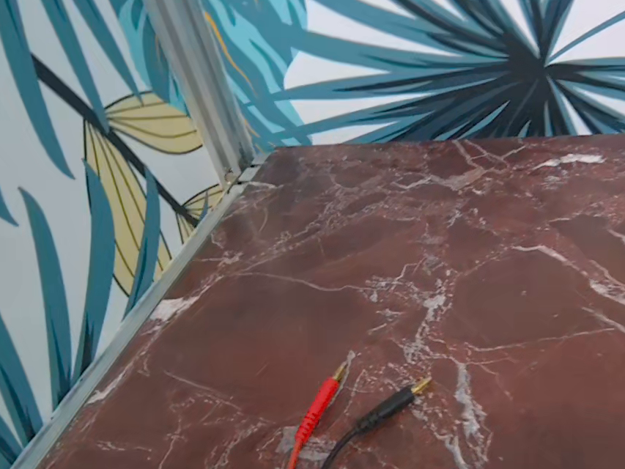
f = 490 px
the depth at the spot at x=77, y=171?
about 41.1 cm
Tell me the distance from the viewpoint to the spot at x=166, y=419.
about 29.1 cm
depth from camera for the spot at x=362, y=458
about 23.5 cm
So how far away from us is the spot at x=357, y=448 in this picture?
about 24.0 cm
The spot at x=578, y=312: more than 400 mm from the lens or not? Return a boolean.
false
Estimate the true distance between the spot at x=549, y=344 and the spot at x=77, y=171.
about 35.3 cm
